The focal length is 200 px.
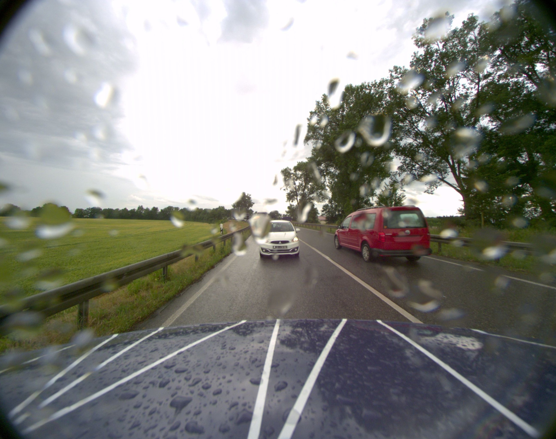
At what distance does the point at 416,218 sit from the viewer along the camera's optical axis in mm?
4414

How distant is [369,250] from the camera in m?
6.20

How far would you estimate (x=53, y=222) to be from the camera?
62190 mm

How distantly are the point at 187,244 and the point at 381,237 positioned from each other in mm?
20021

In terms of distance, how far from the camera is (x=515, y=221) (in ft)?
77.8

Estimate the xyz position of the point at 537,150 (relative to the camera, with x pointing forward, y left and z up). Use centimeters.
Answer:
(2467, -3262, 901)

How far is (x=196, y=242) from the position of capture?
71.8 feet

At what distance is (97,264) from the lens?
39.2ft

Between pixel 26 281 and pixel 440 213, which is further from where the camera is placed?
pixel 26 281

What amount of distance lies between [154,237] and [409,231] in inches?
1283

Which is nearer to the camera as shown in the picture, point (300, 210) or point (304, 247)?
point (304, 247)

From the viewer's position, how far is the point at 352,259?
765 centimetres

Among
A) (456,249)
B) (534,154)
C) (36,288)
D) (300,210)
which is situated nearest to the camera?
(456,249)

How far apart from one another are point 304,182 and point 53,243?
6368 cm

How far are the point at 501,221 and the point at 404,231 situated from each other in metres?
32.9

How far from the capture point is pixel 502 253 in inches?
223

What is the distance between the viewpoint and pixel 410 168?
38537 mm

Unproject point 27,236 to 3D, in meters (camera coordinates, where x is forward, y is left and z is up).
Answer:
(26.88, 34.62, -2.05)

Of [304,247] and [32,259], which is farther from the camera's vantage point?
[32,259]

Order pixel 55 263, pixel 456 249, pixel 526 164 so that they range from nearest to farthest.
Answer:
1. pixel 456 249
2. pixel 55 263
3. pixel 526 164

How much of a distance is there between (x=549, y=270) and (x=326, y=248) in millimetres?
7449

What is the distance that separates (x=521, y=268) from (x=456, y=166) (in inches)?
1347

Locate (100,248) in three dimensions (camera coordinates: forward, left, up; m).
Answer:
(17.61, 16.12, -2.44)
